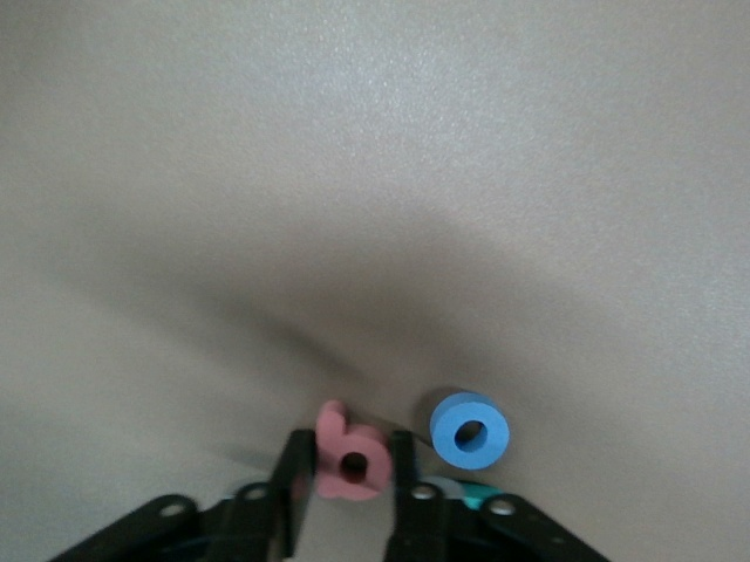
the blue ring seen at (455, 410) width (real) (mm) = 26
